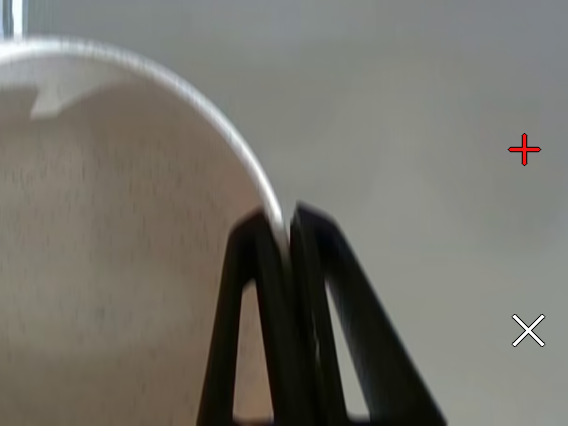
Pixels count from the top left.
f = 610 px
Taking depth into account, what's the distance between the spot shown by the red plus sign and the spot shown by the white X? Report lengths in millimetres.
71 mm
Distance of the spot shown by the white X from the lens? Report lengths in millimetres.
241 mm
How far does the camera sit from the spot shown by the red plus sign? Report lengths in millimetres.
226 mm
